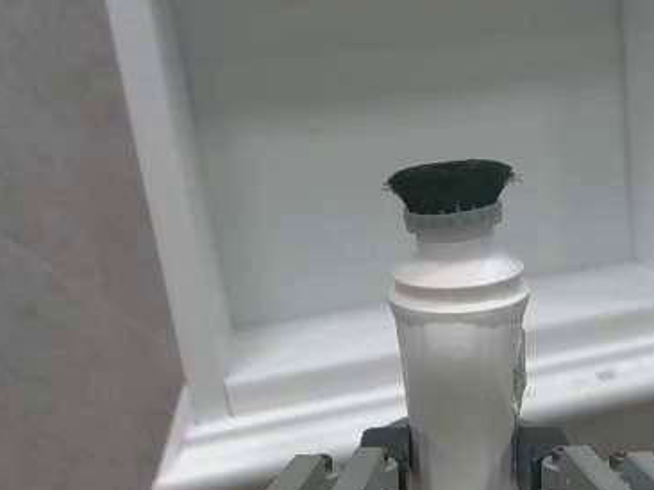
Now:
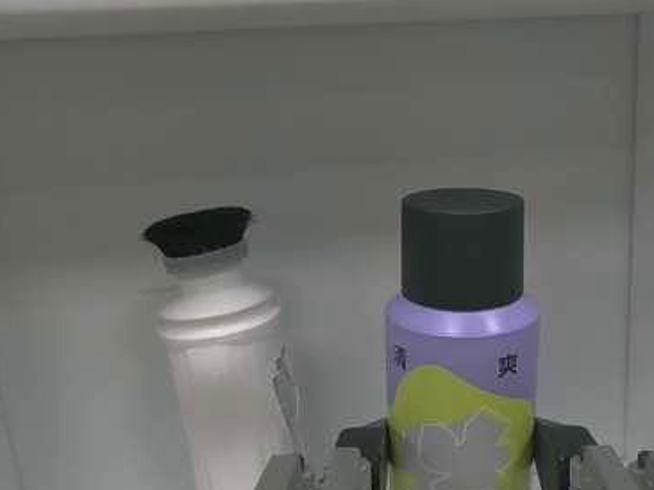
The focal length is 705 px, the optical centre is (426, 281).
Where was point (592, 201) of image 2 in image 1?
[594, 64]
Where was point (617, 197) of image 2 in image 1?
[612, 61]
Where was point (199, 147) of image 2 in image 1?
[334, 31]
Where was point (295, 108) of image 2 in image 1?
[394, 3]
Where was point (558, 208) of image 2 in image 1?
[571, 69]
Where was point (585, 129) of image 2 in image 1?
[586, 13]
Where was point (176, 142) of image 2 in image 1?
[319, 28]
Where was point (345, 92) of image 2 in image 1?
out of view
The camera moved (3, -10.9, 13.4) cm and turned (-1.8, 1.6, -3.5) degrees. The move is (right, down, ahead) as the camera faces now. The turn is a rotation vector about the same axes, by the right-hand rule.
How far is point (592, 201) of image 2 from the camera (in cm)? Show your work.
Match in image 1: (594, 64)
Lens distortion: small
Corrected for the turn = (594, 64) rotated by (1.8, -1.6, 3.5) degrees = (589, 51)
Shift in y = 51 - 201 = -150 px
Pixels from centre = 51 - 281 = -230 px
Depth = (focal length * move down - pixels from centre * move ahead) / shift = (705 * (-10.9) - (-230) * 13.4) / (-150) = (-7684.5 - (-3082)) / (-150) = -4602.5 / (-150) = 30.7 cm
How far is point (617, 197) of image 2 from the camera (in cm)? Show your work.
Match in image 1: (612, 61)
Lens distortion: small
Corrected for the turn = (612, 61) rotated by (1.8, -1.6, 3.5) degrees = (607, 49)
Shift in y = 49 - 197 = -148 px
Pixels from centre = 49 - 281 = -232 px
Depth = (focal length * move down - pixels from centre * move ahead) / shift = (705 * (-10.9) - (-232) * 13.4) / (-148) = (-7684.5 - (-3108.8)) / (-148) = -4575.7 / (-148) = 30.9 cm
